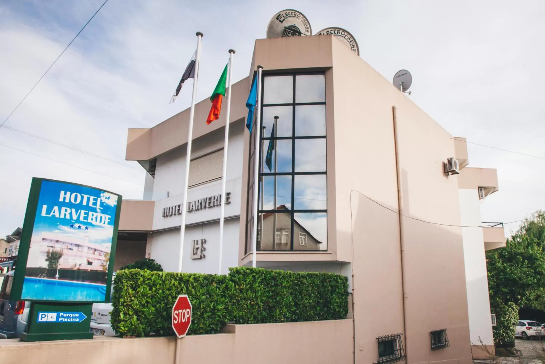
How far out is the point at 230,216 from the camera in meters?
15.2

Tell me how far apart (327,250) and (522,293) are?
51.8 feet

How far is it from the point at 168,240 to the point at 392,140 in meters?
10.3

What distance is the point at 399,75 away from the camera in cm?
1780

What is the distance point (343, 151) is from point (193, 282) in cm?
620

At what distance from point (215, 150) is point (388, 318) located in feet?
29.7

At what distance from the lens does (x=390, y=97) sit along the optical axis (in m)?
15.2

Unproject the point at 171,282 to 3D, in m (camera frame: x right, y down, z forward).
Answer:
(-1.88, 1.87, 7.95)

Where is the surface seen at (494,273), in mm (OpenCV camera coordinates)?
(11701, 4795, 22516)

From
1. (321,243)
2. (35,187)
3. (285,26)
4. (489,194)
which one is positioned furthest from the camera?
(489,194)

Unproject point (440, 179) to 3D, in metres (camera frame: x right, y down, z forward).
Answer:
(6.82, -0.10, 17.31)

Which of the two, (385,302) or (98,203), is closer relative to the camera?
(98,203)

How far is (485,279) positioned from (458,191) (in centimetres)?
429

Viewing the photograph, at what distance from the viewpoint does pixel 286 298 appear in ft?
33.1

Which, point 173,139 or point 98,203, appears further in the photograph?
point 173,139

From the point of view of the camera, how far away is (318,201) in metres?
12.0

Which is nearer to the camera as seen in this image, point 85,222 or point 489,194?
point 85,222

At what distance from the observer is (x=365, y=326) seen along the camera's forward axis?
38.3 feet

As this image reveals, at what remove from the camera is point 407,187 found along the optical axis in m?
15.0

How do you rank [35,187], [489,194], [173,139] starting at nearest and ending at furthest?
[35,187]
[173,139]
[489,194]

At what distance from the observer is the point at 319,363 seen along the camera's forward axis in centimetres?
1025

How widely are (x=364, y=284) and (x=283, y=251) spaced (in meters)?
2.53

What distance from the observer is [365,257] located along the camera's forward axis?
40.6 feet
